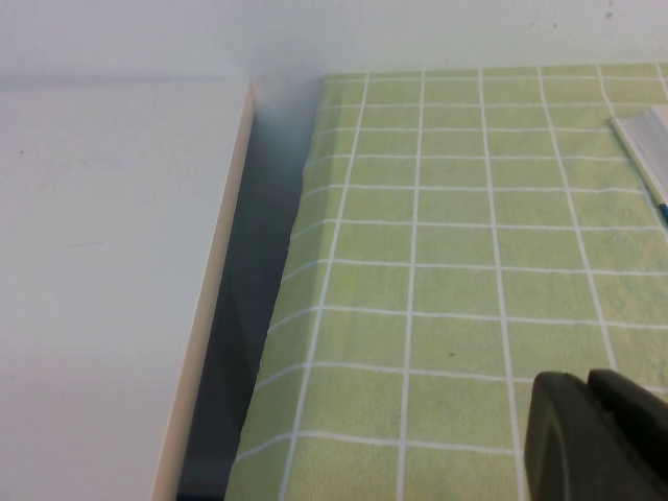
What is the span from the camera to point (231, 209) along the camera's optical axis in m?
0.448

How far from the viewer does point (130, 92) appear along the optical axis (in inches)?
22.41

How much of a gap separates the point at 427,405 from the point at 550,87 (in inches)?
13.22

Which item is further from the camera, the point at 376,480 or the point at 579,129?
the point at 579,129

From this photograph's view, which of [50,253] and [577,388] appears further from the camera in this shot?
[50,253]

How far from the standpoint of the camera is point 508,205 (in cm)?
40.2

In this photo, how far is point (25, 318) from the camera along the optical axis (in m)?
0.356

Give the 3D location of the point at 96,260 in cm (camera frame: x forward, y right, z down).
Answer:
(39.1, -14.4, 0.1)

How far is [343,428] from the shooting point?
11.14 inches

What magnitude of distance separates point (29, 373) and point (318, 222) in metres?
0.185

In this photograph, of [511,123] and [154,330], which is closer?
[154,330]

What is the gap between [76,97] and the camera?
1.862ft

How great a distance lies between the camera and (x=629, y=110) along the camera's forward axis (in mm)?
482

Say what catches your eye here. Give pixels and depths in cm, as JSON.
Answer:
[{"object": "green checked cloth", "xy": [438, 262], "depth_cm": 36.4}]

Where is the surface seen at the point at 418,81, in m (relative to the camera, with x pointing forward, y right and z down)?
(0.540, 0.075, -0.151)

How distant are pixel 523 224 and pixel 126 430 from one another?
0.828 ft

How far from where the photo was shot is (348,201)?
41.5cm

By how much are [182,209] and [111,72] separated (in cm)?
22.4
